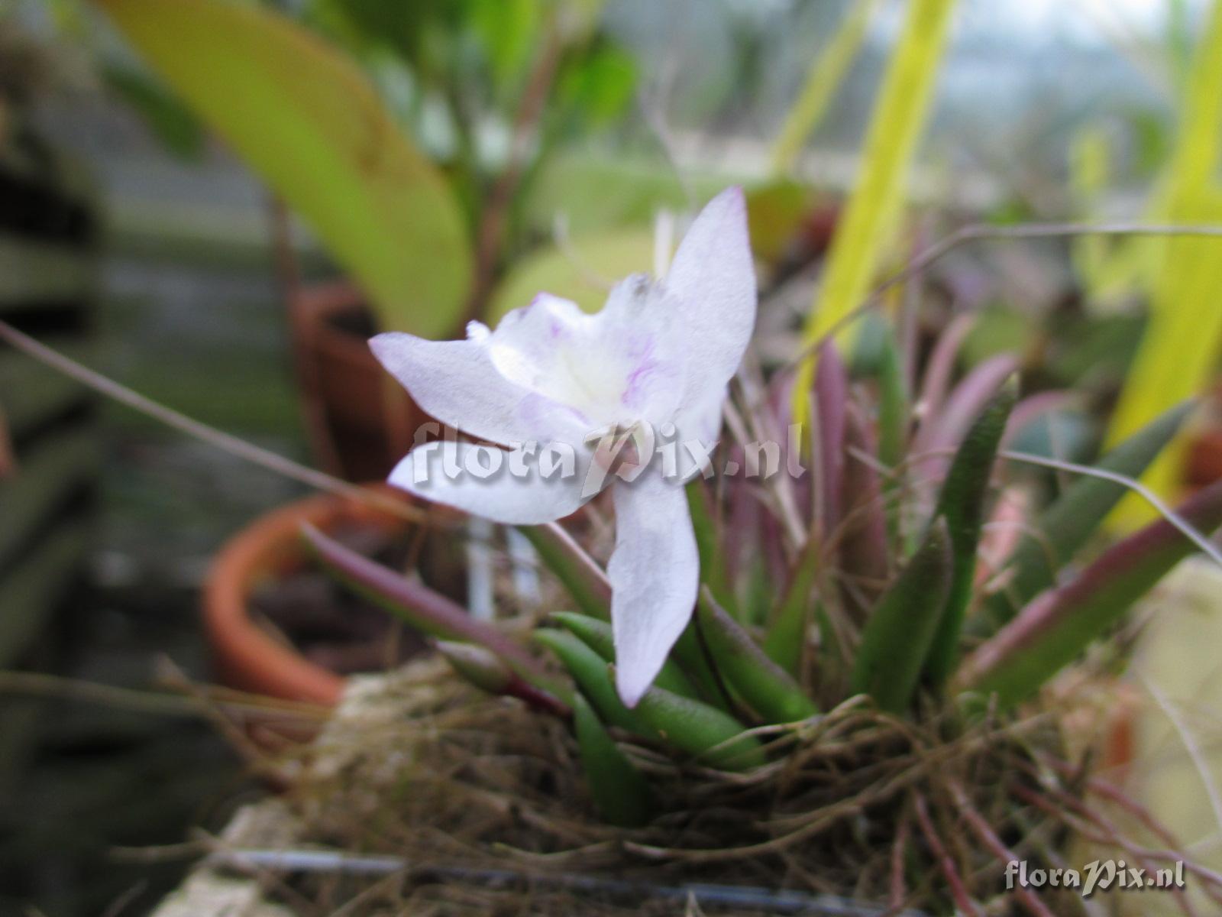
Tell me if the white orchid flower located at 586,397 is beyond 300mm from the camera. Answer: no
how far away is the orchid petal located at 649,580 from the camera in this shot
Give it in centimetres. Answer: 10.8cm
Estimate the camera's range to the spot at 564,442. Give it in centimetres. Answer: 11.2cm
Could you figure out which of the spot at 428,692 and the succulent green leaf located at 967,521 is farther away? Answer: the spot at 428,692
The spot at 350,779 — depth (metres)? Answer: 0.173m
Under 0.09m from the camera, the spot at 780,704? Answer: no
